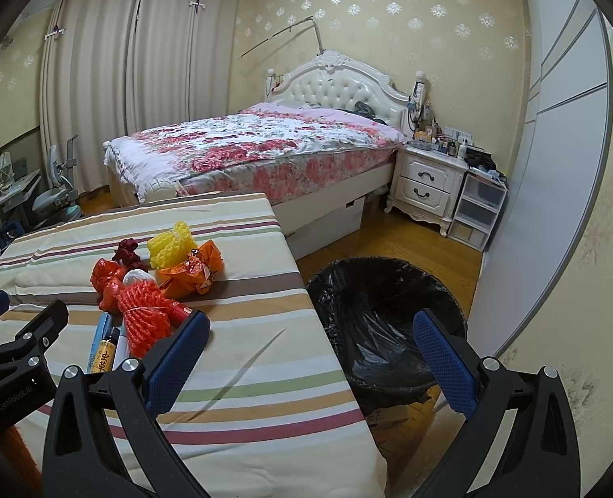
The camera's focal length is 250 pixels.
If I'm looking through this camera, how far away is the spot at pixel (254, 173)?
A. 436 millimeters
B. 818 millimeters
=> B
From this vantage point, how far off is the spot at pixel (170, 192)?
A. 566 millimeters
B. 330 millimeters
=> A
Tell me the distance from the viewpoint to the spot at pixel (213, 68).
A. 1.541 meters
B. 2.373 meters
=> B
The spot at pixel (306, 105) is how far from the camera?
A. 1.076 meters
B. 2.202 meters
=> B
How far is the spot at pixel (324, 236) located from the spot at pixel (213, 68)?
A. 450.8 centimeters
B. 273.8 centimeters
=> B
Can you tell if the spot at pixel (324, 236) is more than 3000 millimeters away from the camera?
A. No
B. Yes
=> A
